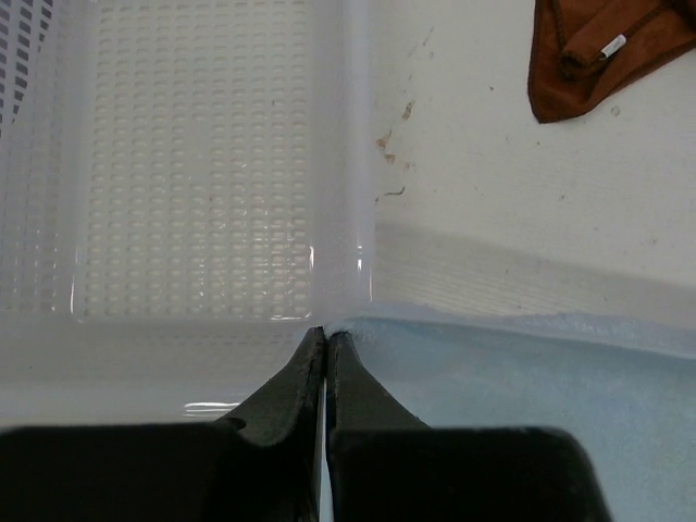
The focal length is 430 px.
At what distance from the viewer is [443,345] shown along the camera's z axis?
30.7cm

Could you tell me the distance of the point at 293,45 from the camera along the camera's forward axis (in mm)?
338

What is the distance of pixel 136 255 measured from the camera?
1.059 feet

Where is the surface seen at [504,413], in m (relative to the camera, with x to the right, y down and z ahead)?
(0.106, 0.106, 0.300)

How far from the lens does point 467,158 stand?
32.7 cm

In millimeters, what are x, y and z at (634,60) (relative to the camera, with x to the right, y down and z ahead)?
(211, -154, 316)

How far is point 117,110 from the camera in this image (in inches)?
13.26

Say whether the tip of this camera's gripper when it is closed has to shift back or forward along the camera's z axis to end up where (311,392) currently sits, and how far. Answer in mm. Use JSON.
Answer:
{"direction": "back", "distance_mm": 57}

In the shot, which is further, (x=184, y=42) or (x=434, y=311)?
(x=184, y=42)

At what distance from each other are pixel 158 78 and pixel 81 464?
37.5 cm

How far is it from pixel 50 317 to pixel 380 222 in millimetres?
259

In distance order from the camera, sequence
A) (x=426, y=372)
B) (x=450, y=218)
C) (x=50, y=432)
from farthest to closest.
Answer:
(x=450, y=218) > (x=426, y=372) > (x=50, y=432)

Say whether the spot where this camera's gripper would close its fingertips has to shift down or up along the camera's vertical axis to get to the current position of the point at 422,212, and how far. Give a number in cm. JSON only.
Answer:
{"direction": "up", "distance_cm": 6.4}

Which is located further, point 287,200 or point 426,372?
point 287,200

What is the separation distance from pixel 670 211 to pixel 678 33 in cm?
13.6

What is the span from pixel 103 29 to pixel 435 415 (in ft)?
1.320

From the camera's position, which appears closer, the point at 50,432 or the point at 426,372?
the point at 50,432

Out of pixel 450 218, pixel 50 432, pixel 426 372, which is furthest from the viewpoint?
pixel 450 218

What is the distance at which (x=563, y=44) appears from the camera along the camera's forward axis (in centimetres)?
32.2

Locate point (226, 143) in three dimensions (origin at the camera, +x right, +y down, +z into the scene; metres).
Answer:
(-0.100, -0.095, 0.331)

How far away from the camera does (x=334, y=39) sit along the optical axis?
341 mm

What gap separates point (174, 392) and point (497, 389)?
0.236 m

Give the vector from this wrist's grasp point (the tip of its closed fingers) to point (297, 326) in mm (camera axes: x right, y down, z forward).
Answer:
(-34, 22, 165)

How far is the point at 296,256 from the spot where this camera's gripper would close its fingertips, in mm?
178

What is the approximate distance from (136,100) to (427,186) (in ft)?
0.796

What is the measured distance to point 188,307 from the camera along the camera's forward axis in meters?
0.317

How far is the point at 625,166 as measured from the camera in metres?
0.323
